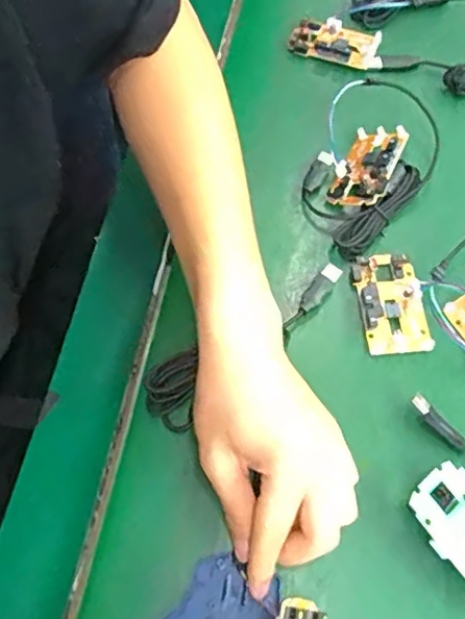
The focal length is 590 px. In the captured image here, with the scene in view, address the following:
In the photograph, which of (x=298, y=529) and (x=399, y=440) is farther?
(x=399, y=440)

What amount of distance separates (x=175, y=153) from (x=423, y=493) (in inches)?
10.08

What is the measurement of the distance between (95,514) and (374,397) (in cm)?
19.7

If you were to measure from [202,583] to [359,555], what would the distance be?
0.313 ft

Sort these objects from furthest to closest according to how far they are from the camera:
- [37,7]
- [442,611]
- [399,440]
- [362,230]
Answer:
[362,230], [399,440], [442,611], [37,7]

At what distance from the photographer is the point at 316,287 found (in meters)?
0.424

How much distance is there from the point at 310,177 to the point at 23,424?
0.301m

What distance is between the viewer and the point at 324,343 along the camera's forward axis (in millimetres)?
414

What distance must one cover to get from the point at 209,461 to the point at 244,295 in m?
0.098

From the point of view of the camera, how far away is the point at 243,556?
0.339 meters

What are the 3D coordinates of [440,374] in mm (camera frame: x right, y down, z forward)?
(145, 45, 406)

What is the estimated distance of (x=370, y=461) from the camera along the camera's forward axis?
382mm

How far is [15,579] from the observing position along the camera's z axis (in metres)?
0.351

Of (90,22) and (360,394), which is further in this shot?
(360,394)

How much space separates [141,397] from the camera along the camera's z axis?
0.398 m

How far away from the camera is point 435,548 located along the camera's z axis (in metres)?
0.337

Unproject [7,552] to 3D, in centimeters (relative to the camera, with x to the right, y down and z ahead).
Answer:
(-13.4, 14.6, 35.6)

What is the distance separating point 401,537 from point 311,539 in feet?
0.233

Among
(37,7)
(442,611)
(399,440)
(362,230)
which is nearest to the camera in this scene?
(37,7)

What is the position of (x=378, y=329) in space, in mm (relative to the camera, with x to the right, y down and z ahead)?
(104, 14, 412)

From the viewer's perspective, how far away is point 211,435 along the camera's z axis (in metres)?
0.327

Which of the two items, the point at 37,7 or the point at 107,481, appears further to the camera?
the point at 107,481

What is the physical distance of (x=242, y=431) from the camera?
31.6 centimetres
